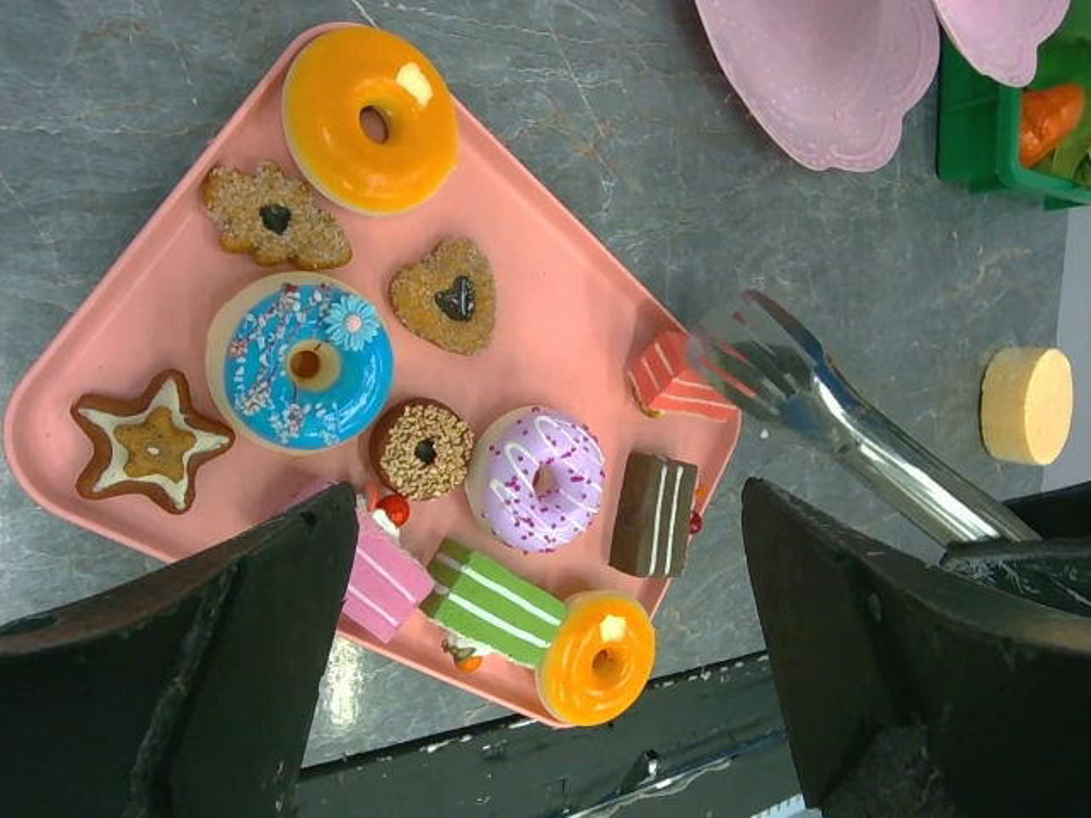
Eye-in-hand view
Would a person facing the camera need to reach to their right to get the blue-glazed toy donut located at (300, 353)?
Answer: Yes
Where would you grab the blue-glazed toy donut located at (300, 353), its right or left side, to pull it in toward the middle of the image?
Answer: Right
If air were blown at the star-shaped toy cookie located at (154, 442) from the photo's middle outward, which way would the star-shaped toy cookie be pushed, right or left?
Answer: Left
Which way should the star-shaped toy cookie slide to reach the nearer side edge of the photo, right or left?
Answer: Left
